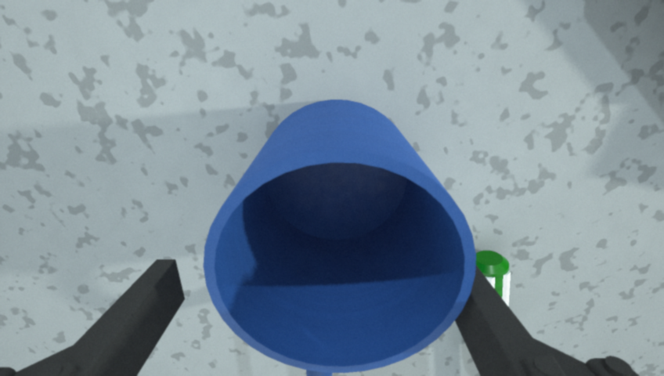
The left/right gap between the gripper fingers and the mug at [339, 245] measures 11 mm right.
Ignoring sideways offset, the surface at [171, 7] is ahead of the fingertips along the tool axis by 51 mm.
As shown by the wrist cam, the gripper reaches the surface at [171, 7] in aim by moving up.
